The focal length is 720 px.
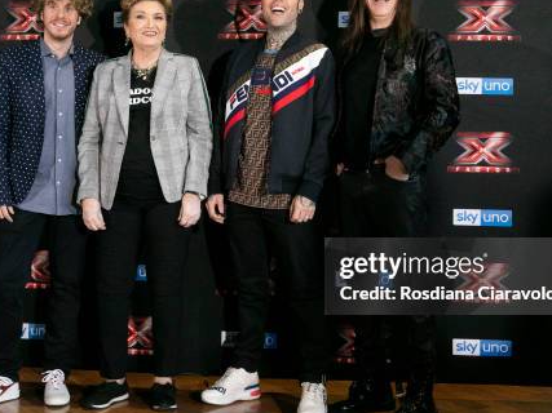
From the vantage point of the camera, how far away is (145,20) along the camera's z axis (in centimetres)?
280

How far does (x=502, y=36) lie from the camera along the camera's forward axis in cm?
330

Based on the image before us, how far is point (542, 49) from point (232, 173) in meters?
1.57

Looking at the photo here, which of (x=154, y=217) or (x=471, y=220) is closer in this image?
(x=154, y=217)

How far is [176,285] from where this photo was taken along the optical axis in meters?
2.86

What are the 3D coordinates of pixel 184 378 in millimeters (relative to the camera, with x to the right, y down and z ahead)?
(-432, 810, 3367)

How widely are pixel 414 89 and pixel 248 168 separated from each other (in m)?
0.71

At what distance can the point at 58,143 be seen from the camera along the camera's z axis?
292 centimetres

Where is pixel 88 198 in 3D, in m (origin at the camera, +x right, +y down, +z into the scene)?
(-0.74, -0.03, 2.82)

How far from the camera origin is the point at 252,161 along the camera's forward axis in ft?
9.36

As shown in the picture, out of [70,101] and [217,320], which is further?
[217,320]

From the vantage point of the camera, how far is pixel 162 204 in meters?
2.82

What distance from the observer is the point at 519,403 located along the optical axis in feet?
10.3

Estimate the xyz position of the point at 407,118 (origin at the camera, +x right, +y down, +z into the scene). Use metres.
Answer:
(0.49, -0.33, 2.70)

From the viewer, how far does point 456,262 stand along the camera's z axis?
332cm

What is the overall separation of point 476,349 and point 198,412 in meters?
1.36

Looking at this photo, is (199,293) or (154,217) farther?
(199,293)

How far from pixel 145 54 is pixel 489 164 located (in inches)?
64.6

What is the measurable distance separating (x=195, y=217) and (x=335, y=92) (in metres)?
0.75

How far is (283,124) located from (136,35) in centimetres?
69

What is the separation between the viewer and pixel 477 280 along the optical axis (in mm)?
3342
